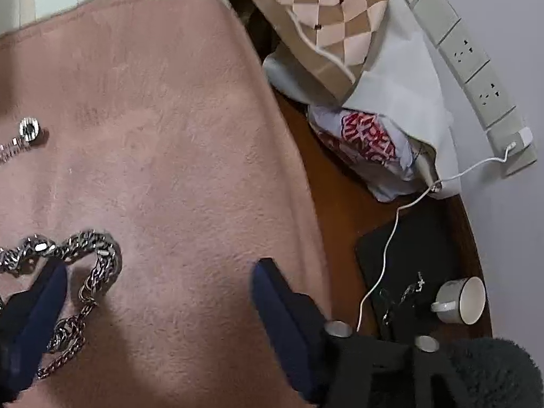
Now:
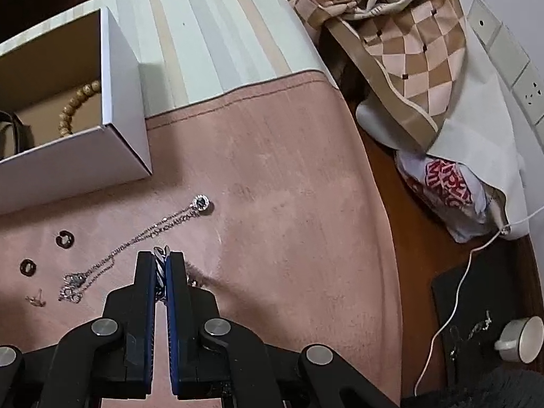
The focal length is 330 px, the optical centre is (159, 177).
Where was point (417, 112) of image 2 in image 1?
[331, 62]
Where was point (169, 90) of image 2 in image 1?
[17, 9]
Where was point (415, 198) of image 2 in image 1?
[330, 155]
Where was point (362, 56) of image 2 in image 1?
[270, 4]
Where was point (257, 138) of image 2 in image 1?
[112, 48]
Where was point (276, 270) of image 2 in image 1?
[132, 218]
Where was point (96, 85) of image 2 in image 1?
out of view
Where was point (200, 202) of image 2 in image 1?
[28, 129]
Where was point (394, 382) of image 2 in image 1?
hidden
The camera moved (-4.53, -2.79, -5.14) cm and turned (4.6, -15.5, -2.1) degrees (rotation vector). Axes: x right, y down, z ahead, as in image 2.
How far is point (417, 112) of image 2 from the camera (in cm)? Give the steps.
In image 1: (331, 62)
Lens distortion: too large to triangulate
Estimated depth ≈ 42.0 cm
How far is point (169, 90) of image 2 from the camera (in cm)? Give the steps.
In image 1: (17, 9)
Lens distortion: too large to triangulate
Estimated depth ≈ 26.4 cm
